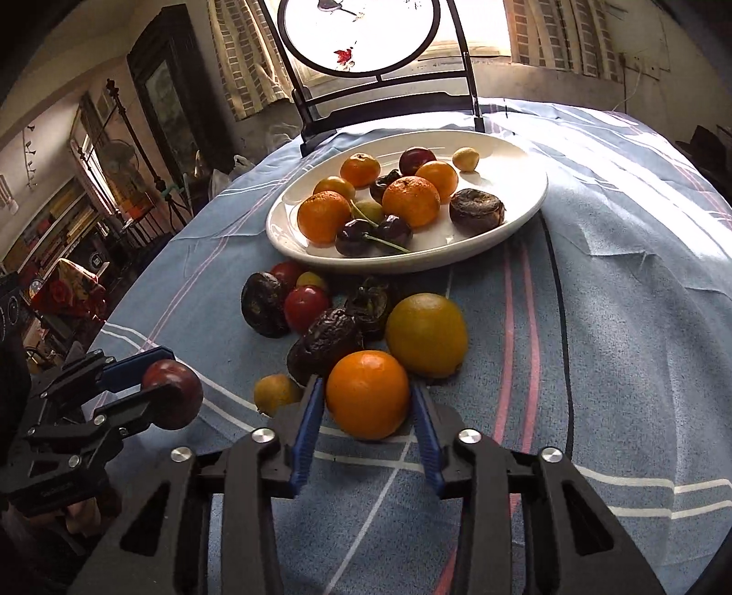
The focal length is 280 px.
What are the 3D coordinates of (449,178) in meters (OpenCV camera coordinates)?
(0.068, -0.110, 0.208)

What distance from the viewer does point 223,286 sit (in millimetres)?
253

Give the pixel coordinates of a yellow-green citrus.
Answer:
(426, 335)

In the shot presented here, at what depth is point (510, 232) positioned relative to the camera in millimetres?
148

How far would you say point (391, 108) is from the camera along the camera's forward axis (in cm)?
44.2

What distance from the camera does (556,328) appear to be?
129mm

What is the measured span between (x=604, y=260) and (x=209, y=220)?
505mm

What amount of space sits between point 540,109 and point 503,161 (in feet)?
1.47

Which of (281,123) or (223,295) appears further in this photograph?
(281,123)

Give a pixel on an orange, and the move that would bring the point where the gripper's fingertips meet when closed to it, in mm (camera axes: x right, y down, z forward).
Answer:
[367,392], offset (-1, -4, -19)

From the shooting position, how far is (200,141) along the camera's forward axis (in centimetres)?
118.3

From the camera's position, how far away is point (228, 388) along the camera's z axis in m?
0.17

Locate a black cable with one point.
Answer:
(563, 325)

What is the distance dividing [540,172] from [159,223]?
3.02 metres

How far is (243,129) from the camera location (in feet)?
4.10

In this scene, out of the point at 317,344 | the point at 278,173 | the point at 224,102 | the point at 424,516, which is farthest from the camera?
the point at 224,102

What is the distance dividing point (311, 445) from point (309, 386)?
0.089 feet

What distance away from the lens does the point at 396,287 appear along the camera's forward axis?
0.16 m

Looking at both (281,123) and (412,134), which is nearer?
(412,134)

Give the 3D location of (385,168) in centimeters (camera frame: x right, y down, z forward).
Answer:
(2.1, -17.0, 30.3)
